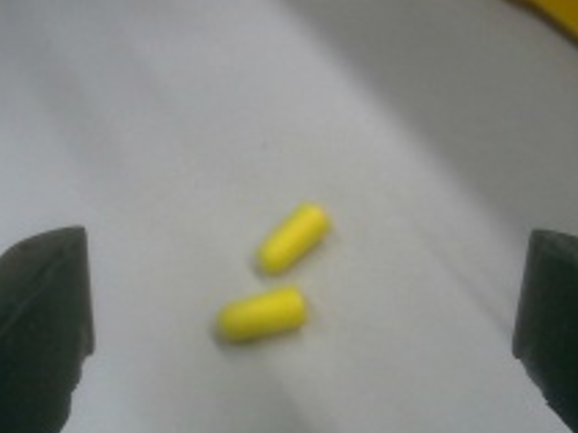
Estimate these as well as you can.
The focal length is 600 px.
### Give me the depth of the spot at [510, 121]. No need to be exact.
23 cm

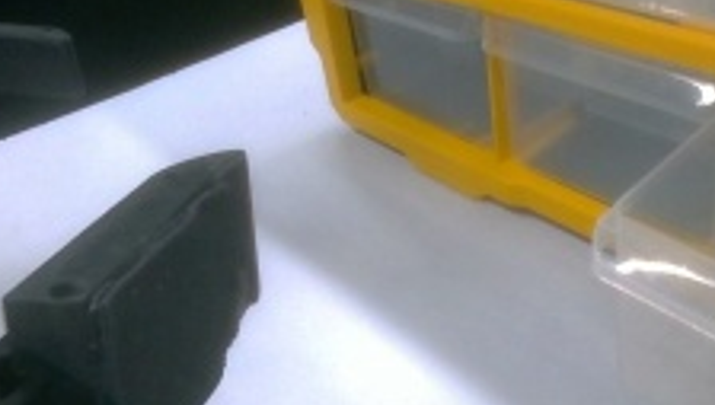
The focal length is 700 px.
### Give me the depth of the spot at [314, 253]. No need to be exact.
36 cm

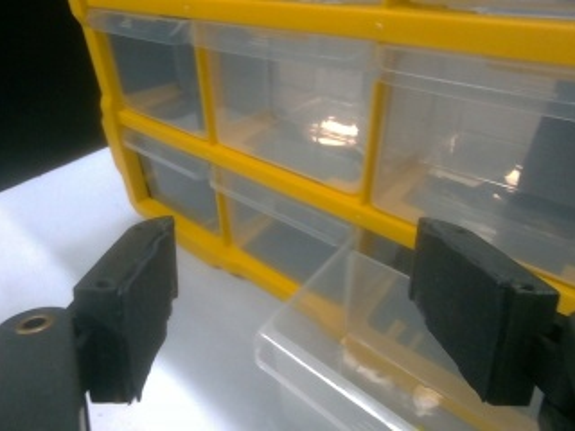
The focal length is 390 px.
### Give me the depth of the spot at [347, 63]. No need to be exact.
17 cm

